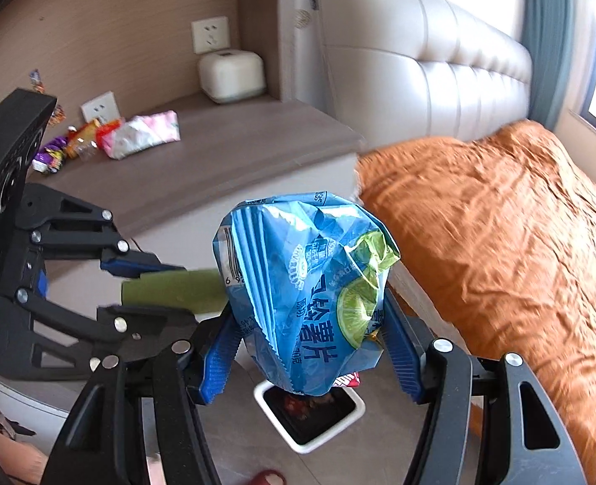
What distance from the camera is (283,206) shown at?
93mm

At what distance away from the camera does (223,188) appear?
266 mm

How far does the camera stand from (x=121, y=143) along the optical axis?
1.047 feet

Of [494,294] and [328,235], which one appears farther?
[494,294]

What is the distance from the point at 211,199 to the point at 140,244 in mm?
98

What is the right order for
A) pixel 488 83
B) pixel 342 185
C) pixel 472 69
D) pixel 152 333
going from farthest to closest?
pixel 488 83
pixel 472 69
pixel 342 185
pixel 152 333

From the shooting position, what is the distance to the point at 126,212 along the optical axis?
24.5 cm

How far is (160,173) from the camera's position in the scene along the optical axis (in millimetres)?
290

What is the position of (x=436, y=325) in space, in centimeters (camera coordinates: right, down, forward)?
(32.8, 20.2, 53.0)

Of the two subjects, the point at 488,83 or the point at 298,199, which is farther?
the point at 488,83

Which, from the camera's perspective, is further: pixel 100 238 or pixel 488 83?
pixel 488 83

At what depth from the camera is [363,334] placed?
96 mm

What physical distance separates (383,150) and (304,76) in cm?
28.9

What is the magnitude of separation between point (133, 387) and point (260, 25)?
55.5 centimetres

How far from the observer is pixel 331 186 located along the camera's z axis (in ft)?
1.233

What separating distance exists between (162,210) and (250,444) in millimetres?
851

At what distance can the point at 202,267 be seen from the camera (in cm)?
34.9

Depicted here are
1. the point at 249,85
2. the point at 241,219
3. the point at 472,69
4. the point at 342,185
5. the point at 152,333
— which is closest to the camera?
the point at 241,219

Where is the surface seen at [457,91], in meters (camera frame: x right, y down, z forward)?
(0.547, -0.518, 0.651)

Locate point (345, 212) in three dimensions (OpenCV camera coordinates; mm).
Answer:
(18, -12, 98)

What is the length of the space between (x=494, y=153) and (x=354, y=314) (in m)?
1.191

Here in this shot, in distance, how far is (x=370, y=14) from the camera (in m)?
0.410

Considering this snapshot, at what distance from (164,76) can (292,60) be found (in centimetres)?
32.0
